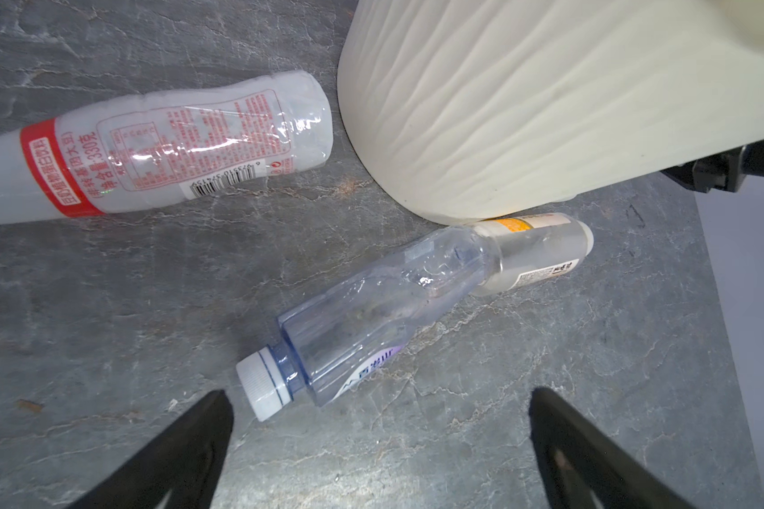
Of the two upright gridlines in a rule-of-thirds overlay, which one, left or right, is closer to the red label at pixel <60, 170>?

left

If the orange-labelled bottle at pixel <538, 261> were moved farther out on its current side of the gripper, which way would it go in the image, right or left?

right

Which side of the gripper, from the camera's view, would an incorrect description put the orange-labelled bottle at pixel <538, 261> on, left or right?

left

